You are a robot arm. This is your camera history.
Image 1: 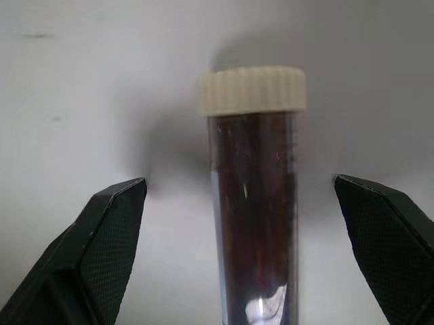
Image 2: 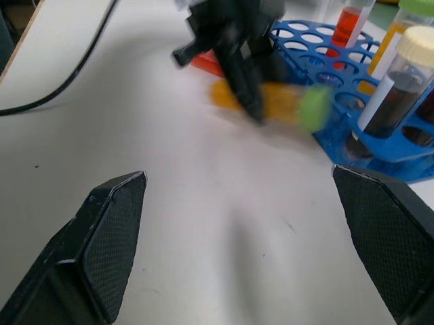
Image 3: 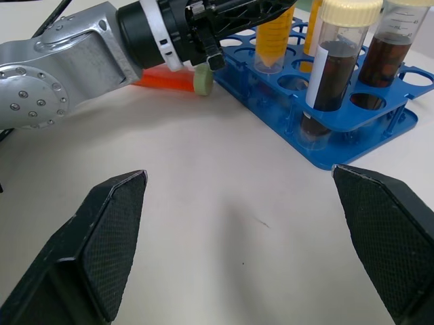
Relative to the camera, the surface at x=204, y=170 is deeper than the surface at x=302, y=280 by 6.8 centimeters.
